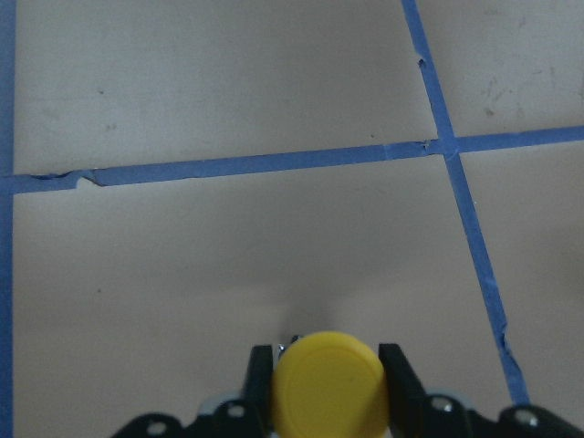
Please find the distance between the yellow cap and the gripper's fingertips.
23 mm
